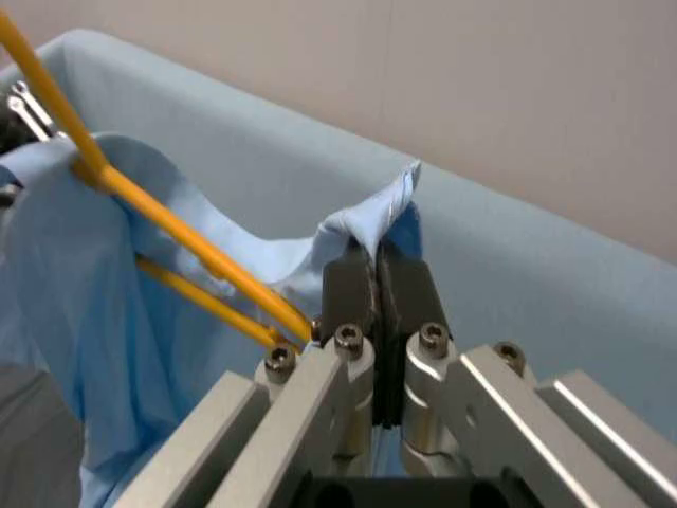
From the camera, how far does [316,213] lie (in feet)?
2.343
